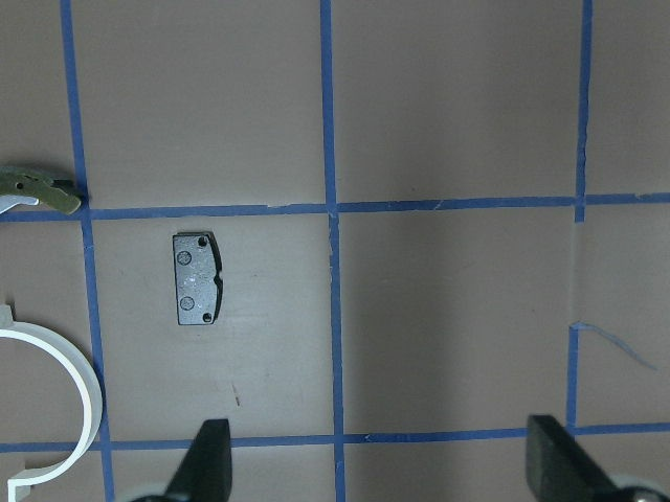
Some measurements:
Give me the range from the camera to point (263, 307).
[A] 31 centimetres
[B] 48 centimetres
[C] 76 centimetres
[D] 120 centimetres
B
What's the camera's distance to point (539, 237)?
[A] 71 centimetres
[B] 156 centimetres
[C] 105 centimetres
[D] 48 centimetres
D
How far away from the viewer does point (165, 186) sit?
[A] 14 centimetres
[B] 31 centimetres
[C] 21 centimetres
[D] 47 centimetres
D
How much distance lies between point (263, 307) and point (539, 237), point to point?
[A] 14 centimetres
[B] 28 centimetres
B
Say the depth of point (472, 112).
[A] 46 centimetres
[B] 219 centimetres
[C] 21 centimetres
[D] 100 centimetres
A
